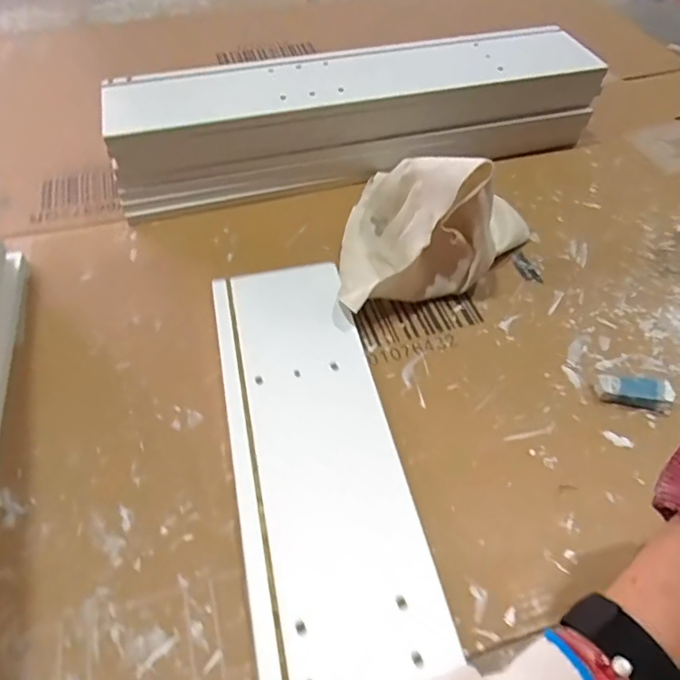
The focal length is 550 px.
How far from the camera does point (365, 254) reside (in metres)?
0.562

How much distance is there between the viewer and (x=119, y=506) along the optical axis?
39.5 centimetres

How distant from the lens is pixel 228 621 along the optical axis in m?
0.348

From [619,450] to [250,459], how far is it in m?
0.284

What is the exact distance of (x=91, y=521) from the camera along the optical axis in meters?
0.388

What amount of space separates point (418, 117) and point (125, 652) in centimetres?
56.2

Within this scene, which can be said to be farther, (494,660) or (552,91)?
(552,91)

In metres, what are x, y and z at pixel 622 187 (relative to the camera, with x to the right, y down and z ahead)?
(0.330, -0.178, 0.640)

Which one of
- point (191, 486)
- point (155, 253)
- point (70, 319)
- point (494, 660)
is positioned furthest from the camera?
point (155, 253)

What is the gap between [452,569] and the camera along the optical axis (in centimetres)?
36.9

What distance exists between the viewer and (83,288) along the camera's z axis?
527 millimetres

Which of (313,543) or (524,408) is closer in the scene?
(313,543)

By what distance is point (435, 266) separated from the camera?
496 mm

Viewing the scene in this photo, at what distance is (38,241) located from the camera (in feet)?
1.873

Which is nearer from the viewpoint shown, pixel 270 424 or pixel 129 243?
pixel 270 424

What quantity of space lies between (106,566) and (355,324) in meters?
0.271

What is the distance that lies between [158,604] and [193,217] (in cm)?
39.0

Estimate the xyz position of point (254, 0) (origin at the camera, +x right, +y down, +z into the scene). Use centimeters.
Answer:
(-15.8, -62.7, 101.1)

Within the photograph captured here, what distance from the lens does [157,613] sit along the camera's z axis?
1.149ft

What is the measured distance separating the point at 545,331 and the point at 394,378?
15.1 cm

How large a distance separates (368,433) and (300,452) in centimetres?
5.4

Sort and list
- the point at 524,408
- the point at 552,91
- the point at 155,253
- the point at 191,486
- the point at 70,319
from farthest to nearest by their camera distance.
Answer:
the point at 552,91, the point at 155,253, the point at 70,319, the point at 524,408, the point at 191,486

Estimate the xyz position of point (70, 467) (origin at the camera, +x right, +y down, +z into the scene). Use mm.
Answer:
(-204, 96, 413)
